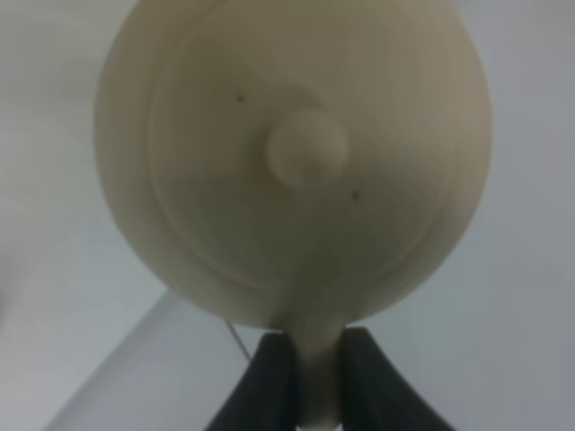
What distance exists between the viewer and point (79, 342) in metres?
0.403

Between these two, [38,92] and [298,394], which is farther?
[38,92]

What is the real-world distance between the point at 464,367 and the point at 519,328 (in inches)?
1.76

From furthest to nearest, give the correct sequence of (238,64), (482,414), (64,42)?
(482,414), (64,42), (238,64)

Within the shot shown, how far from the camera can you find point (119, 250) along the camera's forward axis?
331 millimetres

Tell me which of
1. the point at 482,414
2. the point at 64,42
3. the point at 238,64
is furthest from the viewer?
the point at 482,414

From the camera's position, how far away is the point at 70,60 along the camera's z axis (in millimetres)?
198

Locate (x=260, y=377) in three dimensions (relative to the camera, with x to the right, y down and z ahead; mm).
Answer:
(-5, 28, 95)

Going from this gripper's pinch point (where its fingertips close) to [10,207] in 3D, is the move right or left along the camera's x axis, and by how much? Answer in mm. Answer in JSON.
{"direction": "left", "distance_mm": 127}

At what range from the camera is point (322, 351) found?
10.9 cm

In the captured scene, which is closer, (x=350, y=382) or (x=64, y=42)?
(x=350, y=382)

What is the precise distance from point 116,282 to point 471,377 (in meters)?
0.239

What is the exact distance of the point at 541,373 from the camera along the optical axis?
343 mm

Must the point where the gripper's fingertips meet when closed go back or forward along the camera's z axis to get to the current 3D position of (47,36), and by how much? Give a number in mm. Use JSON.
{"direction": "forward", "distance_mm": 65}

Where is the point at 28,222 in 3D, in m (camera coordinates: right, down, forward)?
(-0.124, 0.003, 0.262)

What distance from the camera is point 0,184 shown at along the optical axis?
231mm

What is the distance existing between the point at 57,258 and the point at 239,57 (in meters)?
0.209

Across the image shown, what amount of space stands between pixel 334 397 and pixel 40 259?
0.233 meters

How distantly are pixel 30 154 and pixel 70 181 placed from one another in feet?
0.097

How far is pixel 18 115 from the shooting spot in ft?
0.676

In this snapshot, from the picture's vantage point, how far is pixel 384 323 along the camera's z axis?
36.9cm

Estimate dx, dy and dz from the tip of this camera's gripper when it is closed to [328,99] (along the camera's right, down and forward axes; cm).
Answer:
(0.8, -6.0, 2.2)

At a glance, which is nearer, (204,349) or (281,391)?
(281,391)

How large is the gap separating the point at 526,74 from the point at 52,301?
297mm

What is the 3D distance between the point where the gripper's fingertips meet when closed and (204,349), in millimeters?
292

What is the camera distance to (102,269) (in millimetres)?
340

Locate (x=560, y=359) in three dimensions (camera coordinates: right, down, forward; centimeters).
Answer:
(16.6, 8.8, 33.9)
